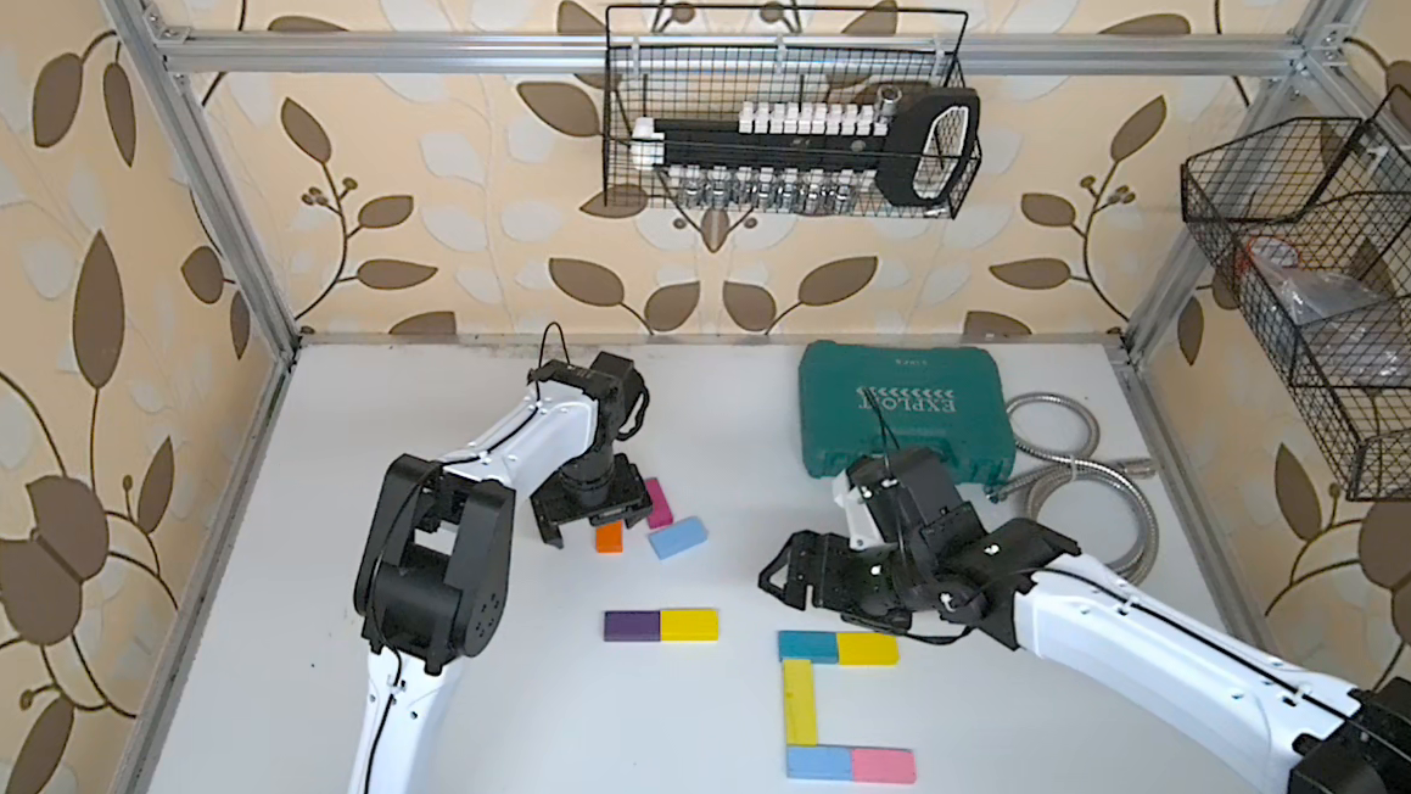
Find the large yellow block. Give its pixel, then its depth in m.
(693, 624), 0.950 m
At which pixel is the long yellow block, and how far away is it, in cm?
(801, 675), 91.9 cm
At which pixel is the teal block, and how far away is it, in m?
(790, 647), 0.942 m
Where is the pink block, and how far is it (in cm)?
(872, 765), 85.2 cm
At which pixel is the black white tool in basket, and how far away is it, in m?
(920, 145), 0.854 m
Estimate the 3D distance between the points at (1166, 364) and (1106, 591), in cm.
79.9
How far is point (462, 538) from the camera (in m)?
0.612
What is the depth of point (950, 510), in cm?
66.2
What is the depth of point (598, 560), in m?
1.016
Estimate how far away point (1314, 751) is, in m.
0.434
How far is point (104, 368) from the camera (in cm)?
90.5
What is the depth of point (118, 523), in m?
0.913
